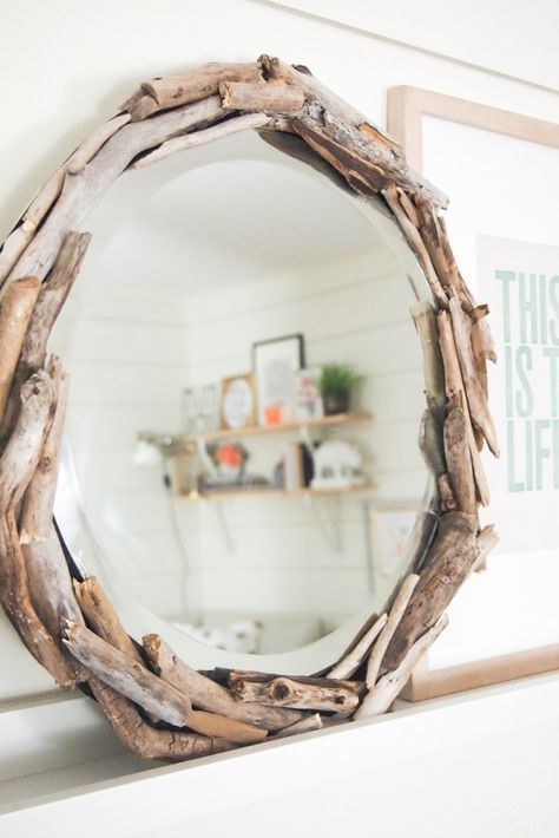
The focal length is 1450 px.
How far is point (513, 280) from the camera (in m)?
1.65
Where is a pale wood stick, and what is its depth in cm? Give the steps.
Pixel: (102, 178)
Endpoints: (7, 280), (217, 96)
Span in the image = √((217 - 7)² + (280 - 96)²) = 279 px
True span ≈ 25.9 cm
Distance = focal length × true span / span in the image = 1450 × 25.9 / 279 = 134.6 cm
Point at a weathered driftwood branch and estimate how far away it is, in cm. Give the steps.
Pixel: (43, 531)
Endpoints: (52, 359), (80, 680)
Span in the image = √((80 - 52)² + (680 - 359)²) = 322 px
True span ≈ 29.0 cm
Distance = focal length × true span / span in the image = 1450 × 29.0 / 322 = 130.6 cm
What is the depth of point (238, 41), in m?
1.46
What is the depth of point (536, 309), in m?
1.67
